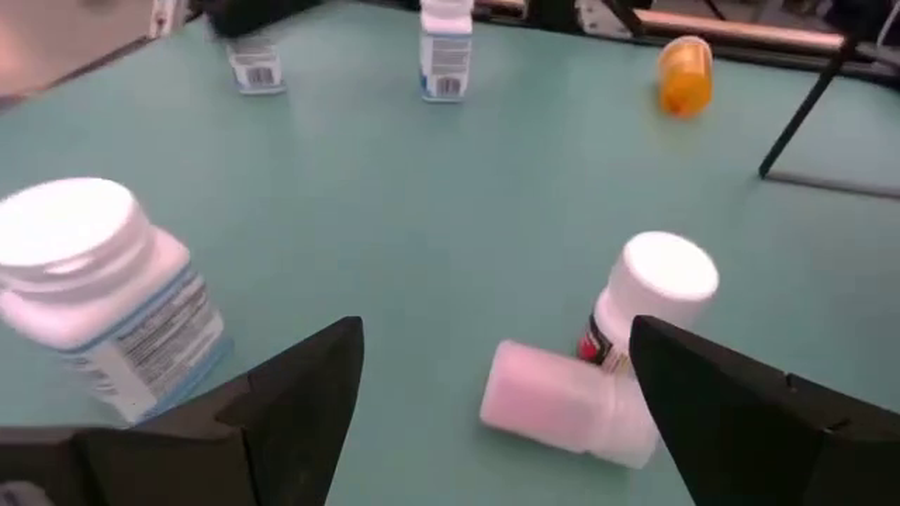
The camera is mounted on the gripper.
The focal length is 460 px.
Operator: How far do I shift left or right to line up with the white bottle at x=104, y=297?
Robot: left by 11.7 cm
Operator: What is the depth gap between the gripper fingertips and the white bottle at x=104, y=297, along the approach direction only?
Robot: 2.8 cm
